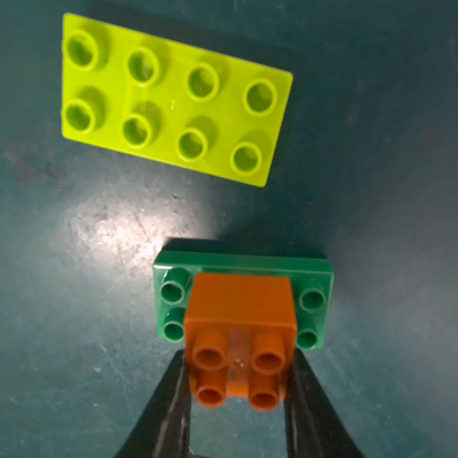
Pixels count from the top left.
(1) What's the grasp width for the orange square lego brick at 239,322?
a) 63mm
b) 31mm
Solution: b
